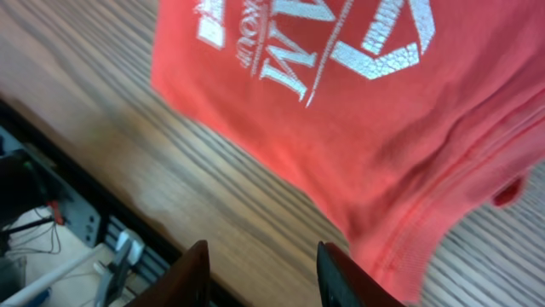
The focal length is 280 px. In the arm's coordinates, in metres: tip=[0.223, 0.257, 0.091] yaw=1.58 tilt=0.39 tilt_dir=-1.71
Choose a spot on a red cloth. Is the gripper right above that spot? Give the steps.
Red cloth: pixel (375, 94)
Where the gripper would land: (326, 158)
Gap right in the image ≈ 0.024 m
Gap up in the image ≈ 0.042 m
Image right, in the arm's axes = (cos(yaw), sin(yaw)) = (cos(1.58), sin(1.58)) = (-0.009, 1.000)
Image up, in the arm's axes = (-sin(yaw), cos(yaw)) = (-1.000, -0.009)
Move = gap right * image right + gap up * image up = 0.024 * (-0.009, 1.000) + 0.042 * (-1.000, -0.009) = (-0.042, 0.024) m
Target = tip + move = (0.223, 0.257) + (-0.042, 0.024) = (0.181, 0.281) m
Length of the move = sqrt((-0.042)^2 + 0.024^2) = 0.048 m
Lined up (within 0.02 m)? 0.048 >= 0.02, so no
